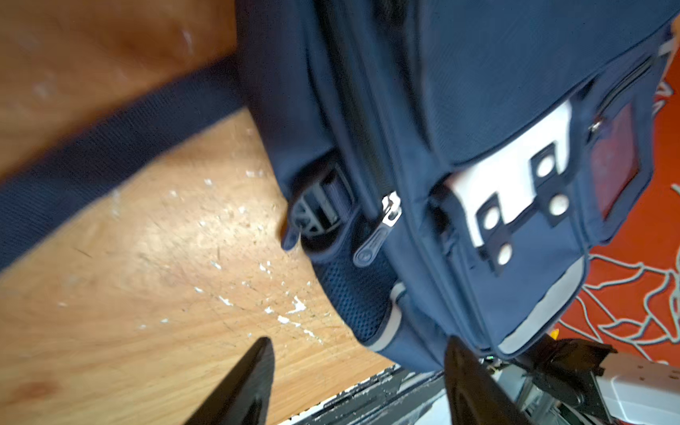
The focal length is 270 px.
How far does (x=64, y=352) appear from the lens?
149 millimetres

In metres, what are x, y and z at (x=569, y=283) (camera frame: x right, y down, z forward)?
(0.202, 0.058, 0.226)

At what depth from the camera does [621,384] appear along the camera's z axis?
307mm

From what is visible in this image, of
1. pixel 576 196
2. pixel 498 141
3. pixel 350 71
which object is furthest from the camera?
pixel 576 196

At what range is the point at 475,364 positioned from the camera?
0.250 ft

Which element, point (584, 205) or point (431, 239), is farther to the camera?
point (584, 205)

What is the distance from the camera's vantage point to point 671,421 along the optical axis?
278 millimetres

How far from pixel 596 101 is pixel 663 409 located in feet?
1.12

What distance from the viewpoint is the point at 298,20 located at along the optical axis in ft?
0.30

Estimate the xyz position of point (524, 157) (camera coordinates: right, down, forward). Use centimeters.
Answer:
(11.0, -3.1, 15.1)

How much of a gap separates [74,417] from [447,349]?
0.683 feet

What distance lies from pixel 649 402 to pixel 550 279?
24.4cm

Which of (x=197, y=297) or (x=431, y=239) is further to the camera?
(x=197, y=297)

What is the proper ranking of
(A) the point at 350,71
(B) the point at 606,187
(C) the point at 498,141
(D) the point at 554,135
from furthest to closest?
1. (B) the point at 606,187
2. (D) the point at 554,135
3. (C) the point at 498,141
4. (A) the point at 350,71

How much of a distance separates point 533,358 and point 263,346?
0.47 metres

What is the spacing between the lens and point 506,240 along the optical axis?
0.534 feet

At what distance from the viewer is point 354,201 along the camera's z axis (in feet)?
0.40

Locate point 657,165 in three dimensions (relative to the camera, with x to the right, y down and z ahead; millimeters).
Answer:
(622, -85, 481)

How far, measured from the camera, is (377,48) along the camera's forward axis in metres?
0.09

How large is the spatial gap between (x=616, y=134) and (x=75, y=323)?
1.265ft

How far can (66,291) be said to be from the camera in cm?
13.8

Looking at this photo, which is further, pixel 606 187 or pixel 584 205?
pixel 606 187

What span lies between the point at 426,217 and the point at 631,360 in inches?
16.16
